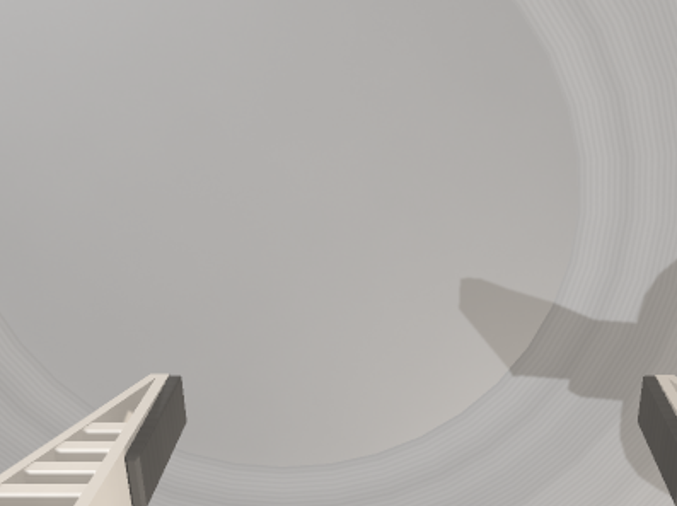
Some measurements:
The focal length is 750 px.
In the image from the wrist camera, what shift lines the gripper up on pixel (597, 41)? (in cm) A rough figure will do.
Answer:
4 centimeters to the right, 4 centimeters up
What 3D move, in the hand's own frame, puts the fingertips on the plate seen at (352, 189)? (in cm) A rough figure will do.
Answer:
1 centimeter to the left, 1 centimeter up, 7 centimeters forward
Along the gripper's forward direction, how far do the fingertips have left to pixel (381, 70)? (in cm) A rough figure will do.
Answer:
7 centimeters
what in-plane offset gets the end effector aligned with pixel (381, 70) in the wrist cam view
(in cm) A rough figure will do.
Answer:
1 centimeter to the left, 3 centimeters up
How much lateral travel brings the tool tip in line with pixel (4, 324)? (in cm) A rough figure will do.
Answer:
10 centimeters to the left
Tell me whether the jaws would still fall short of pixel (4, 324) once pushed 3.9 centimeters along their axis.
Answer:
yes
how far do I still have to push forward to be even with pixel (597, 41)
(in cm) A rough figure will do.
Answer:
7 centimeters
